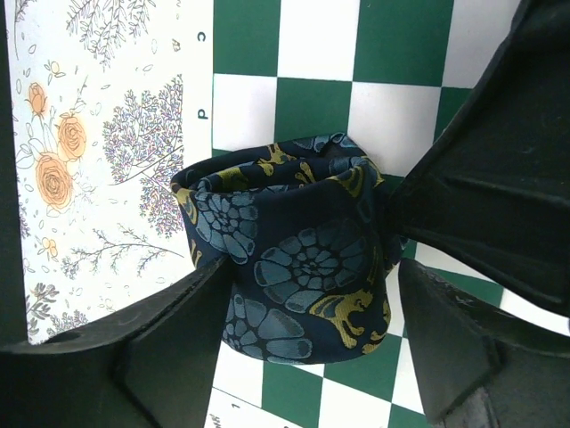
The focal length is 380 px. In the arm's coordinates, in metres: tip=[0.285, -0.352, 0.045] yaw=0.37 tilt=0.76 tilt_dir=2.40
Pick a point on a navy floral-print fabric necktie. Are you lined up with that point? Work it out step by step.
Navy floral-print fabric necktie: at (283, 201)
Where the gripper would land if it went straight down: (315, 266)
Gap right in the image ≈ 0.002 m
Gap up in the image ≈ 0.029 m
Image right, in the arm's axes = (cos(yaw), sin(yaw)) = (cos(0.37), sin(0.37)) = (0.932, 0.362)
Image up, in the arm's axes = (-sin(yaw), cos(yaw)) = (-0.362, 0.932)
Move = gap right × image right + gap up × image up = 0.002 × (0.932, 0.362) + 0.029 × (-0.362, 0.932) = (-0.009, 0.028) m
Goal = tip + move = (0.285, -0.352) + (-0.009, 0.028) = (0.276, -0.324) m
Distance to move = √((-0.009)² + 0.028²) = 0.029 m
Lined up (within 0.02 m)? 0.029 ≥ 0.02, so no
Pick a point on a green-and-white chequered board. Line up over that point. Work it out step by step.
Green-and-white chequered board: at (364, 67)
Where the gripper would land if it went straight down: (315, 266)
Gap right in the image ≈ 0.009 m
Gap up in the image ≈ 0.078 m
Image right, in the arm's axes = (cos(yaw), sin(yaw)) = (cos(0.37), sin(0.37)) = (0.932, 0.362)
Image up, in the arm's axes = (-sin(yaw), cos(yaw)) = (-0.362, 0.932)
Move = gap right × image right + gap up × image up = 0.009 × (0.932, 0.362) + 0.078 × (-0.362, 0.932) = (-0.020, 0.076) m
Goal = tip + move = (0.285, -0.352) + (-0.020, 0.076) = (0.265, -0.276) m
Distance to move = √((-0.020)² + 0.076²) = 0.079 m
Already lined up (within 0.02 m)? 0.079 ≥ 0.02, so no
